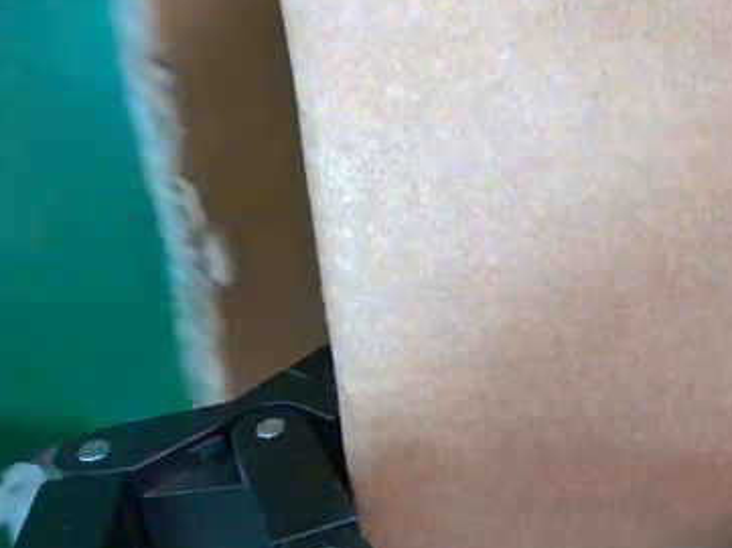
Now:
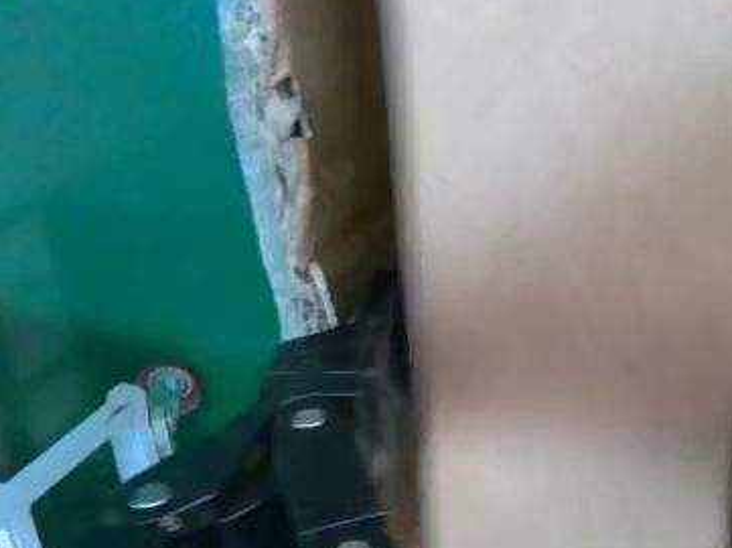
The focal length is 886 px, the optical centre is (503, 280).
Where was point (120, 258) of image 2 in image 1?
[11, 337]
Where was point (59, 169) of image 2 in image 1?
out of view
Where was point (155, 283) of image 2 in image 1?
[47, 359]
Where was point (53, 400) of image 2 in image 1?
out of view
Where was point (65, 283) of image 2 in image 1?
out of view
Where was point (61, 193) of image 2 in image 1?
out of view
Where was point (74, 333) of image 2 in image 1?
out of view
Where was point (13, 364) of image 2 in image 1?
out of view
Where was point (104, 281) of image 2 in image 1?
out of view
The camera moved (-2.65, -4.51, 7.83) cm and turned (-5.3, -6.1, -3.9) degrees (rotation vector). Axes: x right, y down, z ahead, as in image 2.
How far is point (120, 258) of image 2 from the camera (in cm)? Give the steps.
Same point in image 1: (11, 337)
Lens distortion: small
Without the rotation = (11, 337) rotated by (5.3, 6.1, 3.9) degrees = (128, 225)
Shift in y = 225 - 258 = -33 px
Pixels from centre = 225 - 280 = -55 px
Depth = (focal length * move down - pixels from centre * move ahead) / shift = (886 * (-4.51) - (-55) * 7.83) / (-33) = (-3995.86 - (-430.65)) / (-33) = -3565.21 / (-33) = 108.0 cm
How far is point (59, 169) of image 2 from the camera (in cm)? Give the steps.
Same point in image 1: out of view, so can't triangulate
Estimated depth ~ 103.2 cm
